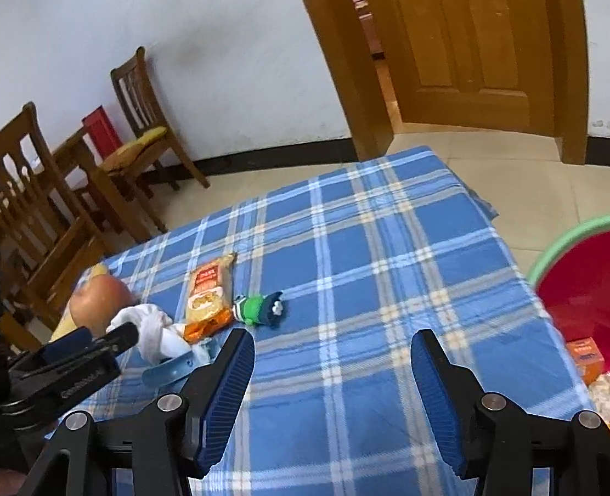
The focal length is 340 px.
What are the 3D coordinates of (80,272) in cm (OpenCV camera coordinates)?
(-77.5, 8.2, 97.8)

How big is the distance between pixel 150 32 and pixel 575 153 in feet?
6.669

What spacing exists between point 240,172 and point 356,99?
0.873 meters

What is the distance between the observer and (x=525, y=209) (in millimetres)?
945

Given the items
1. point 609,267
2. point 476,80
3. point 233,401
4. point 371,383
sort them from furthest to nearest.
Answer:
point 476,80
point 609,267
point 371,383
point 233,401

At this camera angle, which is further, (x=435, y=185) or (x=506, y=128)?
(x=506, y=128)

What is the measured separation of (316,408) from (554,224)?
1.028m

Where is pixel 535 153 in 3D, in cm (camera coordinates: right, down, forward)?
(92.1, -38.5, 109.9)

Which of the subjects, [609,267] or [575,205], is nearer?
[609,267]

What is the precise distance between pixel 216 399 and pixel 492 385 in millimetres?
162

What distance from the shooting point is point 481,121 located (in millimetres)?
1314

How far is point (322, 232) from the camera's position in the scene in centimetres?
32.8

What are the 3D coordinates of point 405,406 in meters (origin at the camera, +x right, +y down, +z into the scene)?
(0.058, 0.095, 0.179)

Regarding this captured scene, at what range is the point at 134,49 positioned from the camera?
148.3 centimetres

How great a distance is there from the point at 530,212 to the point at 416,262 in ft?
3.085

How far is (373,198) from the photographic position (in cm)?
33.8

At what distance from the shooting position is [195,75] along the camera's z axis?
150.2 centimetres

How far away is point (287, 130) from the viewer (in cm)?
155.0

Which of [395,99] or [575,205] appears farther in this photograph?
[395,99]

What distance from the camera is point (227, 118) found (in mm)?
1638

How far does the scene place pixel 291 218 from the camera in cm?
36.5

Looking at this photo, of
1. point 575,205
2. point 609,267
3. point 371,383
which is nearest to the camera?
point 371,383

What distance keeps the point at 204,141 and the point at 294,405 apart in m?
1.870
